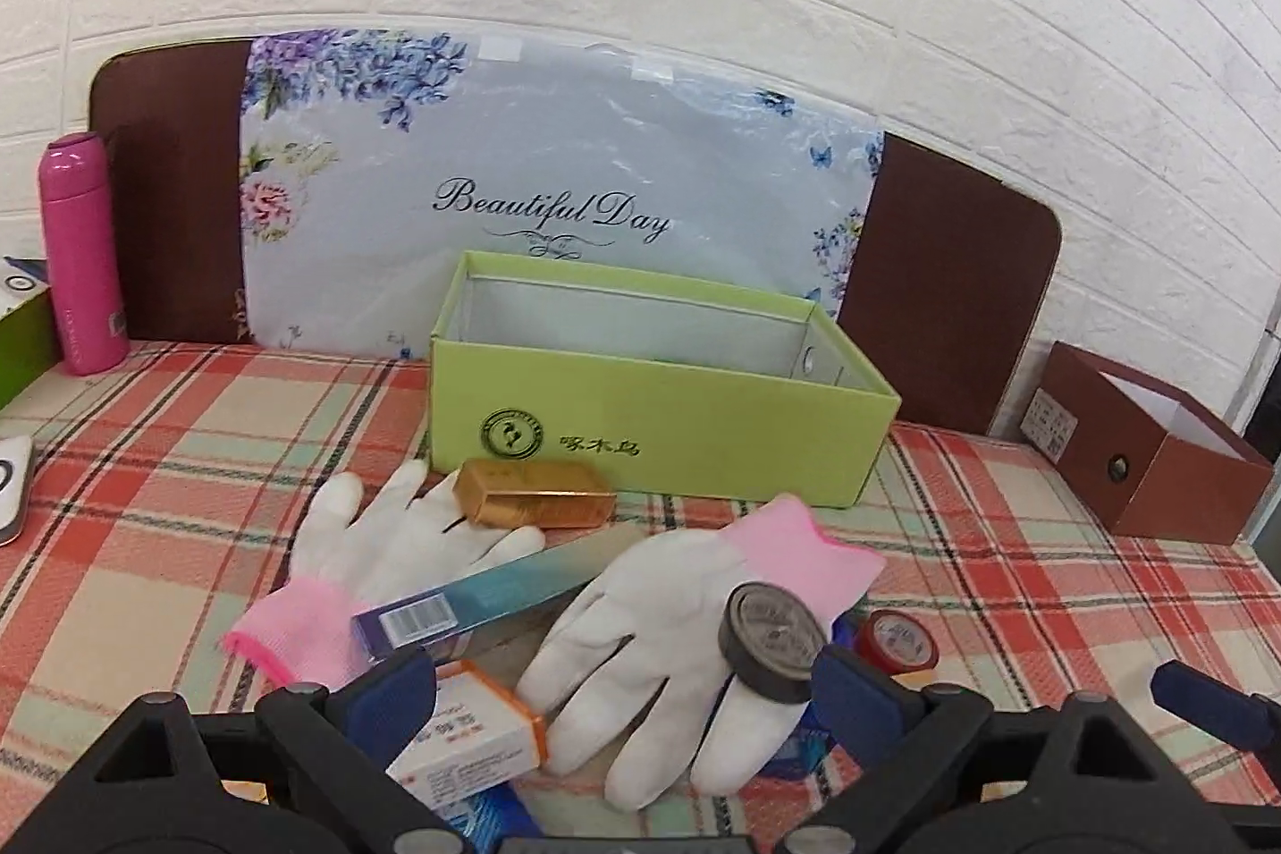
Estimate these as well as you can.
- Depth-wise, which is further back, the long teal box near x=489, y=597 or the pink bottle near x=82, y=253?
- the pink bottle
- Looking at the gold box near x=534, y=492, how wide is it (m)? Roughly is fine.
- 0.03 meters
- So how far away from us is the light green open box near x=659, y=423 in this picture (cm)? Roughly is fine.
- 38 centimeters
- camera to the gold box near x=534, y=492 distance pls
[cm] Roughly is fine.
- 34 centimeters
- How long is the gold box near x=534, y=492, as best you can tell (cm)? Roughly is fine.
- 9 centimeters
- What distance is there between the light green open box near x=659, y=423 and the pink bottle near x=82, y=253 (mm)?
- 460 millimeters
